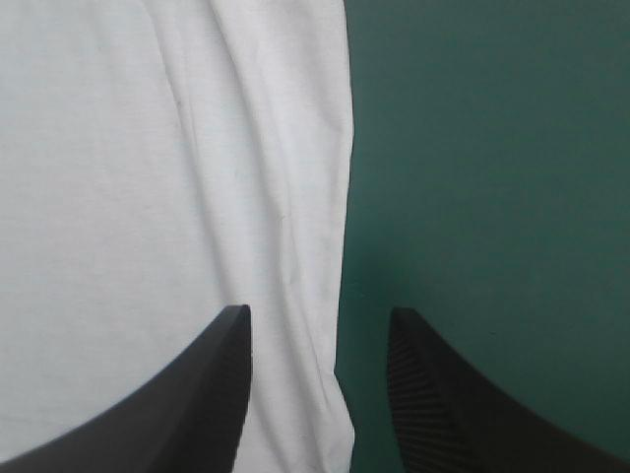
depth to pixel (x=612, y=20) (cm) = 30.9
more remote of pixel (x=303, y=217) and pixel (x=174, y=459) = pixel (x=303, y=217)
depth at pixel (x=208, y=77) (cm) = 32.9
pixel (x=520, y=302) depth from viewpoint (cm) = 30.1
